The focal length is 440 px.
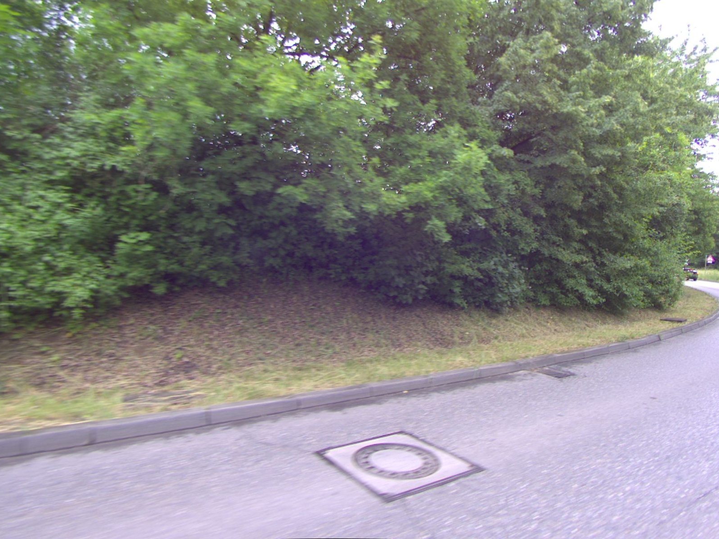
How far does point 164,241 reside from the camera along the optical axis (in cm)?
674

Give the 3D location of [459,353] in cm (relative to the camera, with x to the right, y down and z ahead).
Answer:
(164, 133, 739)

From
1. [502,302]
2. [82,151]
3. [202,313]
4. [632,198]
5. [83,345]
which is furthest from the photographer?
[632,198]

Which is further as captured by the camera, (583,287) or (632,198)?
(632,198)

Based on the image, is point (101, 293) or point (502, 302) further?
point (502, 302)

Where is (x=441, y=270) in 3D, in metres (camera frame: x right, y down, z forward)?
(1.69, 0.03, 9.19)

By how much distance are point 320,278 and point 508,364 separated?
3.69 metres

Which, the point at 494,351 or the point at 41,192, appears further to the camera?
the point at 494,351

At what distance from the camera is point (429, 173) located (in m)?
6.95

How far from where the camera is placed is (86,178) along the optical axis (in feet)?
19.9

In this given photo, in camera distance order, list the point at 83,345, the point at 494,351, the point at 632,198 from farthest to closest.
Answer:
the point at 632,198
the point at 494,351
the point at 83,345

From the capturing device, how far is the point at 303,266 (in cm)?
868

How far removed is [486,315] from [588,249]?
4479 millimetres

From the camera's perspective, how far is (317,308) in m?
7.84

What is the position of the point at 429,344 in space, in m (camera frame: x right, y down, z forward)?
(1.25, 1.30, 8.04)

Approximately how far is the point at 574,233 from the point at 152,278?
10.7 m

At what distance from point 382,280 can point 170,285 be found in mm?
4159

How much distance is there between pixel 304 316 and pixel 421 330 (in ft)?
7.65

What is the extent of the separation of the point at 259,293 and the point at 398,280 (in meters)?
2.65

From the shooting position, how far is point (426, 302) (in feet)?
31.6

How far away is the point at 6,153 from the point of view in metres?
6.15

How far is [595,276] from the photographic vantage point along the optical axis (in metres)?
12.3

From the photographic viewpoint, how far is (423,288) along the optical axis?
9281 mm
